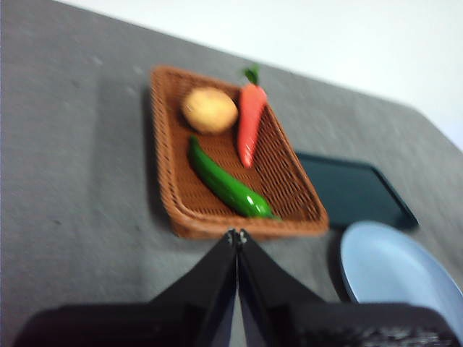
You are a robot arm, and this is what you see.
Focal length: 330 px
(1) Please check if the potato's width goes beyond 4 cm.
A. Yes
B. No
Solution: A
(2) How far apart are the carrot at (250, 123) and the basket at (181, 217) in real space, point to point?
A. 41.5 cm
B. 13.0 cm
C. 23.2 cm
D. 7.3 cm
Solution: C
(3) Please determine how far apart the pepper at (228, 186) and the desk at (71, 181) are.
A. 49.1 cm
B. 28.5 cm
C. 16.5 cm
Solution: C
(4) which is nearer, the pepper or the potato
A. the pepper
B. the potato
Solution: A
